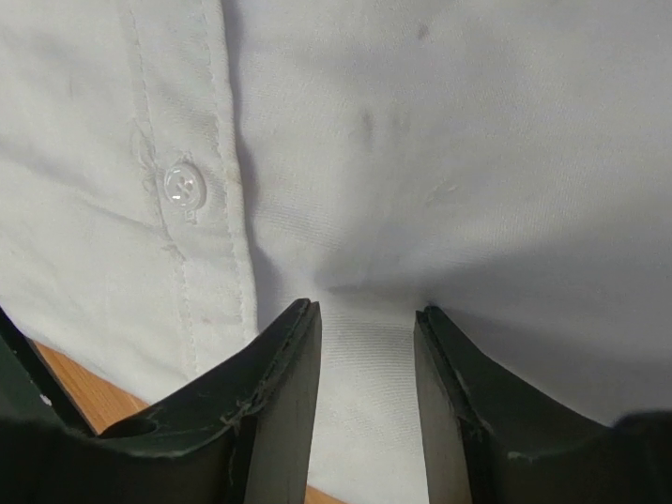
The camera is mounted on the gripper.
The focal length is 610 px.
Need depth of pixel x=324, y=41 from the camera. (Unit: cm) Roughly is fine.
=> 12 cm
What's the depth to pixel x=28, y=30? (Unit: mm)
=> 166 mm
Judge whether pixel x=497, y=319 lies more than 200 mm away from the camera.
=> nope
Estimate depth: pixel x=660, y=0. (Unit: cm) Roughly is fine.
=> 9 cm
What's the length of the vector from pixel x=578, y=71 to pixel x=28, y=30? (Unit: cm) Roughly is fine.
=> 14 cm
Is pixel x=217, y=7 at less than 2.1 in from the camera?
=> nope
